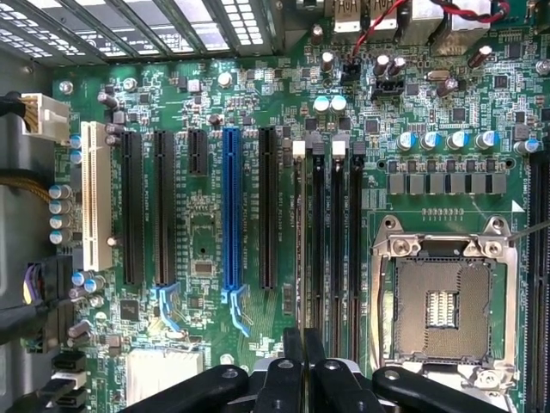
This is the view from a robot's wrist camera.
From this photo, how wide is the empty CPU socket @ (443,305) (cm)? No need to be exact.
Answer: 5 centimeters
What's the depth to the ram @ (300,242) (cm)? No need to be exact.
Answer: 19 centimeters
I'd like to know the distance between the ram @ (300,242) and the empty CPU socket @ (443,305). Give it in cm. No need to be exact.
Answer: 9 centimeters
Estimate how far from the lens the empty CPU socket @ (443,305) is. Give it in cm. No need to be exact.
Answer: 19 centimeters
